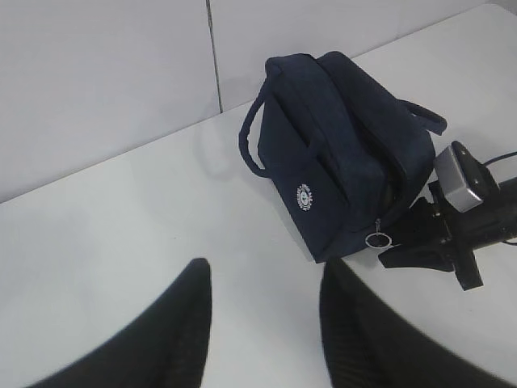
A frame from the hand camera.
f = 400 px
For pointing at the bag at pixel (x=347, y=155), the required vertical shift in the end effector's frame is down.
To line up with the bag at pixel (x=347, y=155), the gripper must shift right.
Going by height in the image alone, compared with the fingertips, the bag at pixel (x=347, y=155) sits higher.
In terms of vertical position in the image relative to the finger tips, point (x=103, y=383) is further down.
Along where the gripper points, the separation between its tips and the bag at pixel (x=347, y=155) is 278 mm.
